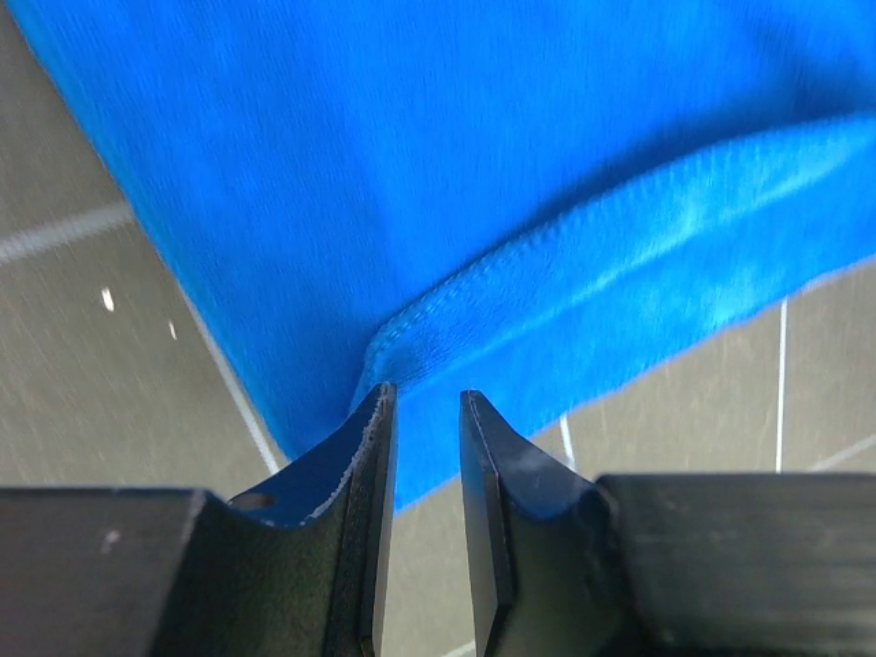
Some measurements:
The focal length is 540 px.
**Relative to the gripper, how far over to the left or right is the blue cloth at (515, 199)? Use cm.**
2.7 centimetres right

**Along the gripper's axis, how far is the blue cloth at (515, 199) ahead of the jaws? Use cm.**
5.5 centimetres

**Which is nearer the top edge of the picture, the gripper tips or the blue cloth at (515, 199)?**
the blue cloth at (515, 199)

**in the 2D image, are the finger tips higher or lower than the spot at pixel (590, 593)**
higher

